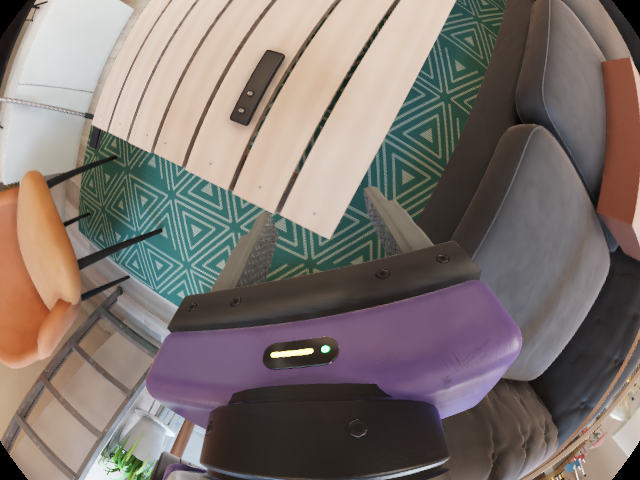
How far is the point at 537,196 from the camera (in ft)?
0.829

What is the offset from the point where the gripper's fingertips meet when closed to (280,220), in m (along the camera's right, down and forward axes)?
(-0.128, -0.041, 0.550)

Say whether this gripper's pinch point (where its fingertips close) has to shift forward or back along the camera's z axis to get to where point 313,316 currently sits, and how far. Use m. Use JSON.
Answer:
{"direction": "back", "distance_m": 0.122}

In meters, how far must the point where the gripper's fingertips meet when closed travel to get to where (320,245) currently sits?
0.573

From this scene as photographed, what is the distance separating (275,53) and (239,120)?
148mm

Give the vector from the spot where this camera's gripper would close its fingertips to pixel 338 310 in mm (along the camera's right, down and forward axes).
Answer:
(6, 42, -123)

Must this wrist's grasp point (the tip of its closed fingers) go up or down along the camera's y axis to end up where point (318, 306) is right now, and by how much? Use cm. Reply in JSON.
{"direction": "down", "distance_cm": 4.1}

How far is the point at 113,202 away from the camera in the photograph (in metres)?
0.730

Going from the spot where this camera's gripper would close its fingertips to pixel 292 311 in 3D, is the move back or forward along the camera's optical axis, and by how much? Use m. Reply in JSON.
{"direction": "back", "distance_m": 0.120}

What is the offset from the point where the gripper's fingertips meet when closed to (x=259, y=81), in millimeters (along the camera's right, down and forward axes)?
(-109, -266, 150)

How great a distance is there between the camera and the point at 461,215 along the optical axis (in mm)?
443

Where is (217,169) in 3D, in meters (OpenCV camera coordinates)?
(-0.202, -0.139, 0.403)

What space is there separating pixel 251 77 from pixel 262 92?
0.133 ft

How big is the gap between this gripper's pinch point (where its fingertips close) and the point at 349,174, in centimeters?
24.2

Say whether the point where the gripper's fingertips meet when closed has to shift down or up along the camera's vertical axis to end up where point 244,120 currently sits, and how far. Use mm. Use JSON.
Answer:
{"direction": "up", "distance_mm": 194}

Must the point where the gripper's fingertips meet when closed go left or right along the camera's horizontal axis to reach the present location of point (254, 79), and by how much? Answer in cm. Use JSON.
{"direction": "left", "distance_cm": 11.9}

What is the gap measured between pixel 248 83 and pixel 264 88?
0.034 metres

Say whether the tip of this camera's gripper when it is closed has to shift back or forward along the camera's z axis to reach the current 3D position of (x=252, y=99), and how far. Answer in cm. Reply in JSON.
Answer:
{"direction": "forward", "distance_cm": 16.2}

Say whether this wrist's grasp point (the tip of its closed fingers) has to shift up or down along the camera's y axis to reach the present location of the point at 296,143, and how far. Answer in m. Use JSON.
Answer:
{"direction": "up", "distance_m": 0.152}

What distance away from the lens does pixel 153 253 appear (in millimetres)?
795
